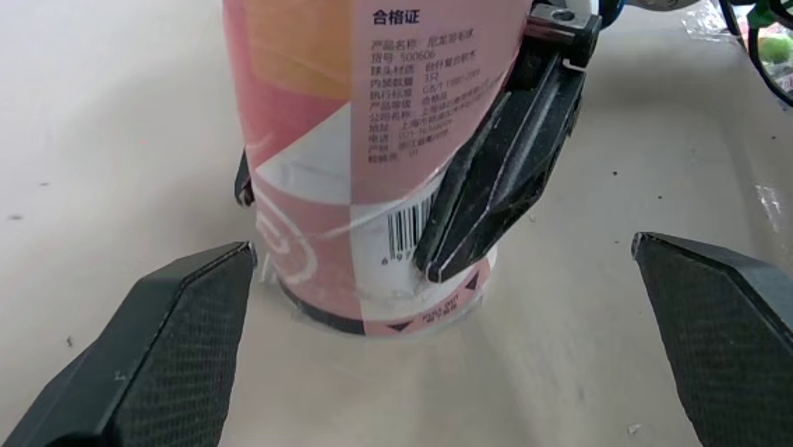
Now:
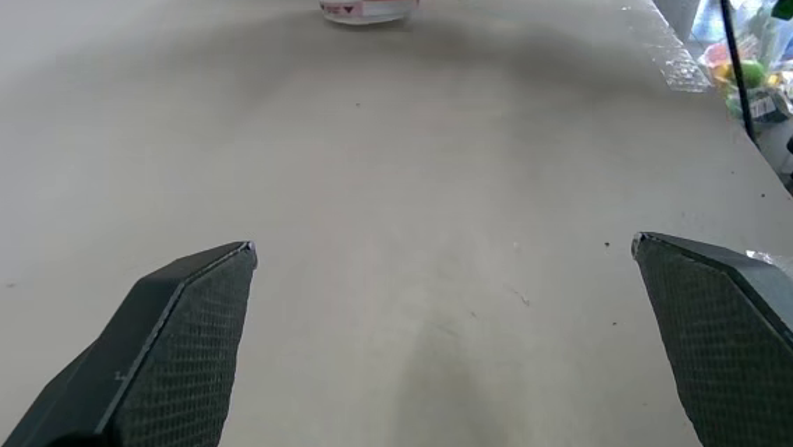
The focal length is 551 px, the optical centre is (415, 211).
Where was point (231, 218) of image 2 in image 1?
hidden
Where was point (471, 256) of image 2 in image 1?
hidden
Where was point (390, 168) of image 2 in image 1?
hidden
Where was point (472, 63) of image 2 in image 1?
hidden
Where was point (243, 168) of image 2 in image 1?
hidden
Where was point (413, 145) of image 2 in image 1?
hidden
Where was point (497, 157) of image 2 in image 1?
hidden
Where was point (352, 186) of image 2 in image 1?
hidden
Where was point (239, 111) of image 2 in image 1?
hidden
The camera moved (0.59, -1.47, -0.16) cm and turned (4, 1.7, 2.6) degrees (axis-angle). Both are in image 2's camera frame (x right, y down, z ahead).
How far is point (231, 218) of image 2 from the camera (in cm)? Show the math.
Same point in image 1: hidden, so can't triangulate
Depth by eye ≈ 20.6 cm
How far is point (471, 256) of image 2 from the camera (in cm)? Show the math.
Same point in image 1: hidden, so can't triangulate
Depth by eye ≈ 19.2 cm
